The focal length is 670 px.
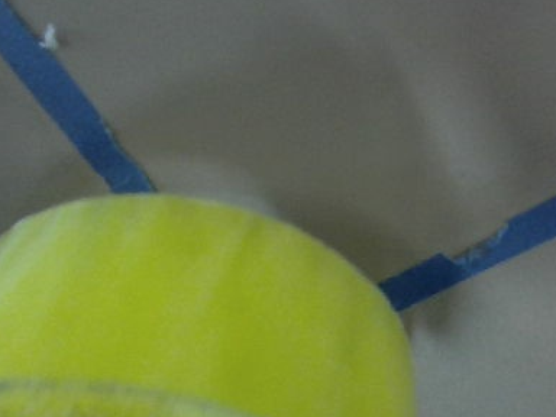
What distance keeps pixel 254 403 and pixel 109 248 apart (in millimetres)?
35

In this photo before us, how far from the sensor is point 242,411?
0.103 meters

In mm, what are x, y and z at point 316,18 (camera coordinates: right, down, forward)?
(8, -39, 141)

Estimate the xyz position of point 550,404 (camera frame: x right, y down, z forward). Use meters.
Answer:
(0.075, 0.054, 0.179)

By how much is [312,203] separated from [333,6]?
0.146 feet

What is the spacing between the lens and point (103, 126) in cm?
15.6

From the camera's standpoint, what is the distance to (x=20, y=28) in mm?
148

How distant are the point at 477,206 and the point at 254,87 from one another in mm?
58

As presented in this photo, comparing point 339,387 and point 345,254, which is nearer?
point 339,387

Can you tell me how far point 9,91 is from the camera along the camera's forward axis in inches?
6.08

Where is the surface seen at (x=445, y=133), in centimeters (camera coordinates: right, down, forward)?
(3.7, -1.6, 14.8)

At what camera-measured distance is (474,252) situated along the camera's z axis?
0.527 ft

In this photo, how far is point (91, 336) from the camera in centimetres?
10.4

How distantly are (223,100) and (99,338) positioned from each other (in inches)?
2.58

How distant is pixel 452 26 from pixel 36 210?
0.106 meters

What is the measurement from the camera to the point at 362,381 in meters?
0.124

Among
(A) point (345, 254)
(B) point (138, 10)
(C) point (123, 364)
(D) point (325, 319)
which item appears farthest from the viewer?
(A) point (345, 254)

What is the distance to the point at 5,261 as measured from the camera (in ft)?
0.397

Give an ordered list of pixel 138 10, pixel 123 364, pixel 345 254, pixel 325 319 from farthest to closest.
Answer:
1. pixel 345 254
2. pixel 138 10
3. pixel 325 319
4. pixel 123 364

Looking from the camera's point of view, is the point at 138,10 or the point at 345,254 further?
the point at 345,254

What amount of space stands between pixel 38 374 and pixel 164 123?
69 millimetres

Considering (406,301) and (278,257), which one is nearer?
(278,257)

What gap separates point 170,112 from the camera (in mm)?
153
